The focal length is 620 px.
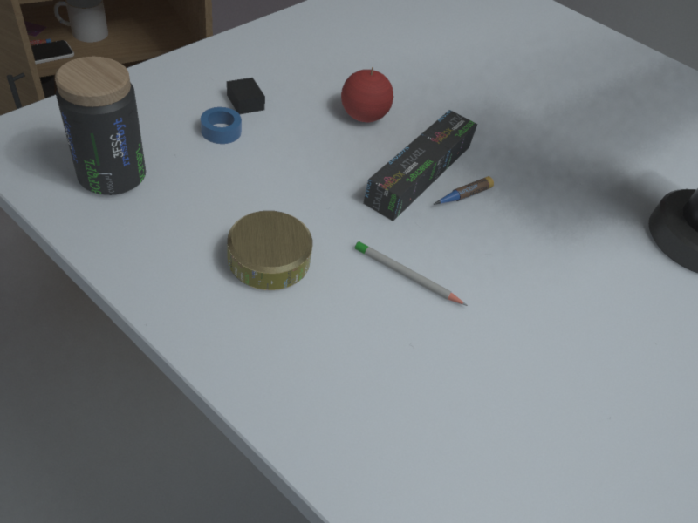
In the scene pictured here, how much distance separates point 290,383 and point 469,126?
41.4cm

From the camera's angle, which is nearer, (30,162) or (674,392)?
(674,392)

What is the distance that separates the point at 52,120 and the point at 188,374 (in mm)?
394

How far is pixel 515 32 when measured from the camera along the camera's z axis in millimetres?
1044

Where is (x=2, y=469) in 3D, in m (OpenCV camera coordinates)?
(-0.711, 0.427, 1.268)

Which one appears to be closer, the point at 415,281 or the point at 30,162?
the point at 415,281

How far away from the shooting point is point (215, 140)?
0.75 m

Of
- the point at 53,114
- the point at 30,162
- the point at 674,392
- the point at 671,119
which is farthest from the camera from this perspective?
the point at 671,119

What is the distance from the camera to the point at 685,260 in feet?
2.33

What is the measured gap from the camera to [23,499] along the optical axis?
1.24 metres

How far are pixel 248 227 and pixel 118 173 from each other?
0.506ft

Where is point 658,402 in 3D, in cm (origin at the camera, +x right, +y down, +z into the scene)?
(29.6, 13.5, 59.2)

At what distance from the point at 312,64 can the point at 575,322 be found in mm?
517

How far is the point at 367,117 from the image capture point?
79.2cm

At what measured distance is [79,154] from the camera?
0.63 m

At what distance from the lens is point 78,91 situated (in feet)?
1.88

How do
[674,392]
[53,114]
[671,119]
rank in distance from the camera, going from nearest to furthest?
[674,392], [53,114], [671,119]

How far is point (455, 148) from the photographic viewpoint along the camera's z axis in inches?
29.86

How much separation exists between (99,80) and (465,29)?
2.141 feet

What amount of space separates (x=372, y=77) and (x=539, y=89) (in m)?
0.30

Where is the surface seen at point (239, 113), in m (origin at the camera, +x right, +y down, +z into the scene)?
(-0.141, -0.190, 0.794)

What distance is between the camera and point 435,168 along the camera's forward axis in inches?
28.92
